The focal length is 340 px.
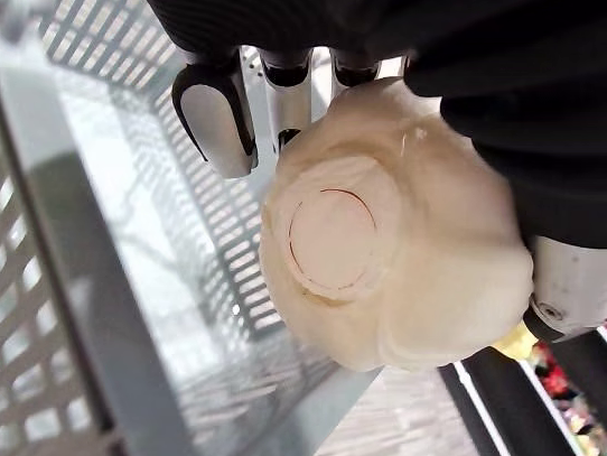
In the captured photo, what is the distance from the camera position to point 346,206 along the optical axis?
0.087 metres

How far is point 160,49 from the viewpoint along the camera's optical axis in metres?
0.355

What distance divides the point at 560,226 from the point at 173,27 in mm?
94

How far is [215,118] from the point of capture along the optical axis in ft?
0.357

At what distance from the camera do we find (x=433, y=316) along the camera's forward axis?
0.082 metres

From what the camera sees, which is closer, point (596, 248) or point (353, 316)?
point (596, 248)

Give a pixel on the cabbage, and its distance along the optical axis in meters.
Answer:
[377, 251], 0.084 meters

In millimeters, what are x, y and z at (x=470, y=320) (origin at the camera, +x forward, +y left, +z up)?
(80, -41, -23)

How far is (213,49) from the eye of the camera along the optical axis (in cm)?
8.7

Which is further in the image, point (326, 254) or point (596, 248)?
point (326, 254)

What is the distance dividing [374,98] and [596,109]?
0.185 ft

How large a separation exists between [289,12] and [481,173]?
0.174 feet

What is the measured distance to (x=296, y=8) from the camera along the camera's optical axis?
67 mm

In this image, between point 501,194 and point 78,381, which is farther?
point 78,381

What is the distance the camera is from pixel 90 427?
0.136 meters

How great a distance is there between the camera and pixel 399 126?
0.088m

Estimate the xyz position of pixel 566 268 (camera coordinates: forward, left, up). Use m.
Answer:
(0.071, -0.058, -0.009)

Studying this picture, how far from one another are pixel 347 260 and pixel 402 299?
0.056ft
